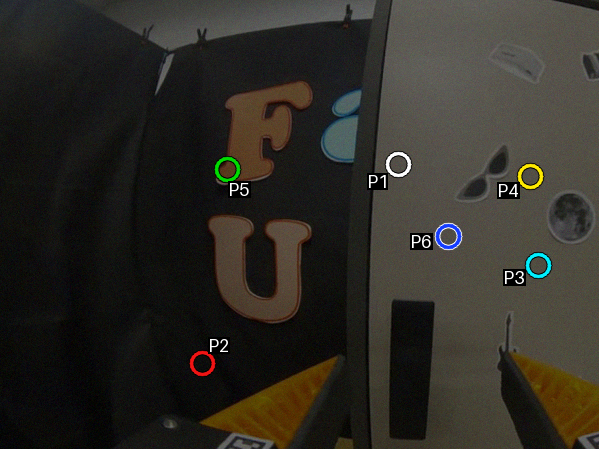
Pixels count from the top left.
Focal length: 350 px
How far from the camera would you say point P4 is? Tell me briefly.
0.210 m from the camera.

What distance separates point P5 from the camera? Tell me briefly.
Close to 0.890 m.

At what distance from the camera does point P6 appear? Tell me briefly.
Depth: 0.230 m.

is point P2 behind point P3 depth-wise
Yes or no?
yes

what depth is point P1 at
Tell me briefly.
Roughly 0.245 m.

